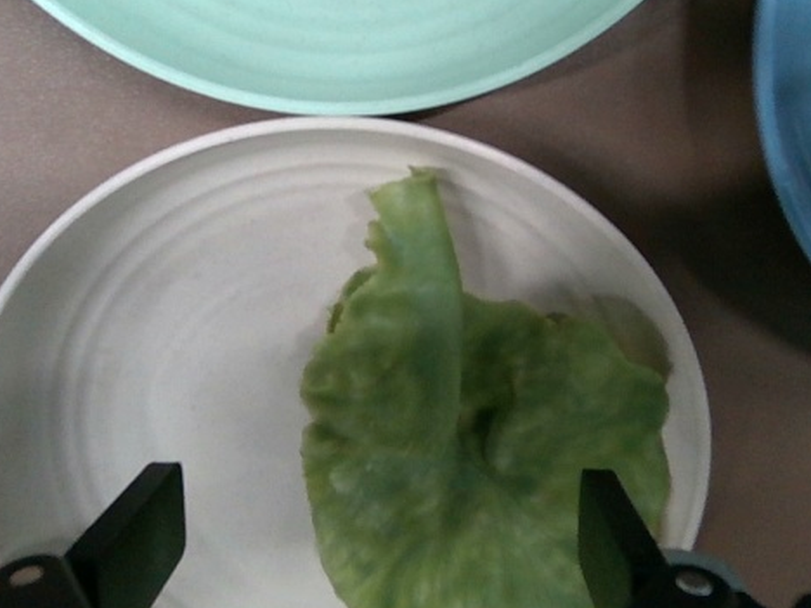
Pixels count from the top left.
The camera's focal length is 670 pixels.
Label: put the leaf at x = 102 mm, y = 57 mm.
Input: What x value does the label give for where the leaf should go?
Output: 102 mm
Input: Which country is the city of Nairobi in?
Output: Nairobi is in Kenya.
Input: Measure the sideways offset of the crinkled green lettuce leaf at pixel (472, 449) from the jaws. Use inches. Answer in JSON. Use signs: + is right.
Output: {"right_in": 0.9}
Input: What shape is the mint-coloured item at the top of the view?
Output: Its visible edge is curved, as if it is round.
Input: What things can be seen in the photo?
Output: Lettuce leaf, plates, blue dish, gripper fingers
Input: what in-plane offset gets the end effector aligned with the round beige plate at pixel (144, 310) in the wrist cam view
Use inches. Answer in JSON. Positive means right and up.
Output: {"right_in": -2.6, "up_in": 1.7}
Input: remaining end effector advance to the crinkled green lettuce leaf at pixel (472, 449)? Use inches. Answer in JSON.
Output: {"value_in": 1.1}
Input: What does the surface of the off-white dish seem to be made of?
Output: It seems to be made of plastic or a similar hard, smooth material.
